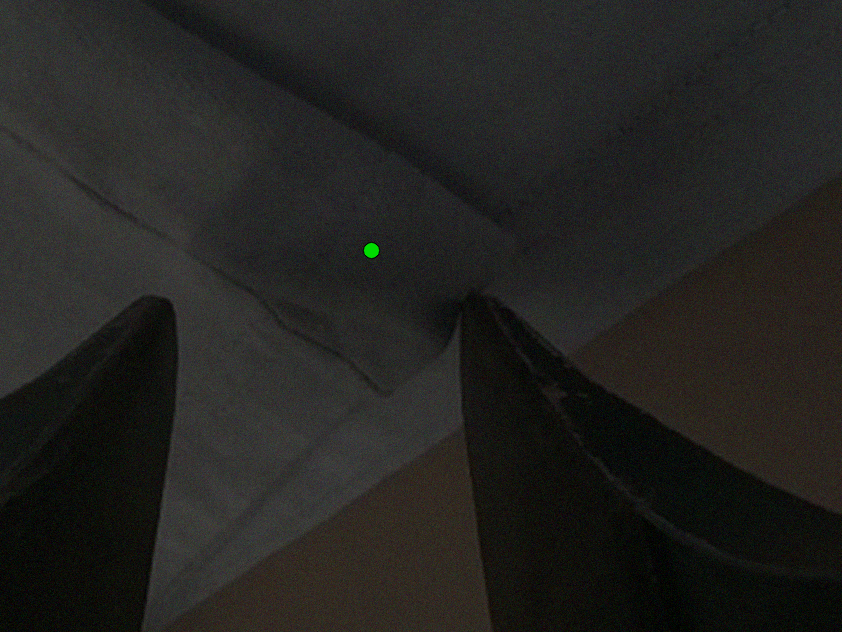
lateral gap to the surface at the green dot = Right by 0.8 centimetres
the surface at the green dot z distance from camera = 15.7 centimetres
